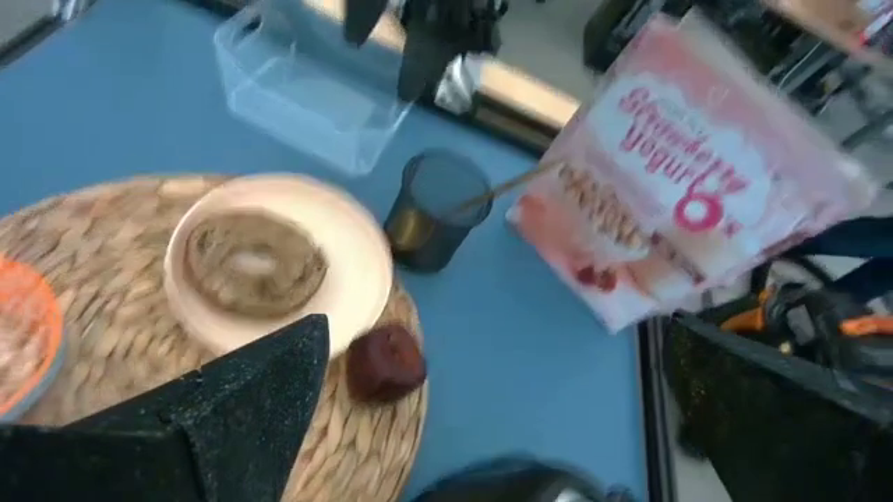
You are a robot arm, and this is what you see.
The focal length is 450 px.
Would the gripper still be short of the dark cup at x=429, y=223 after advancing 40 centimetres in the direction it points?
no
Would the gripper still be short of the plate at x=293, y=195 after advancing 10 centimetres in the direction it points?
yes
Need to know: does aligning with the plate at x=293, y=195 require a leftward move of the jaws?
yes
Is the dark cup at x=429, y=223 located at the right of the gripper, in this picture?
no
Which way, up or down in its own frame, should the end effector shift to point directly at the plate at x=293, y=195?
down
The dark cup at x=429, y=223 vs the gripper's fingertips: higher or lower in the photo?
higher
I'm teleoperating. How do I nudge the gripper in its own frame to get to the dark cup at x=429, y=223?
left 2.8 centimetres, down 5.9 centimetres and forward 28.8 centimetres
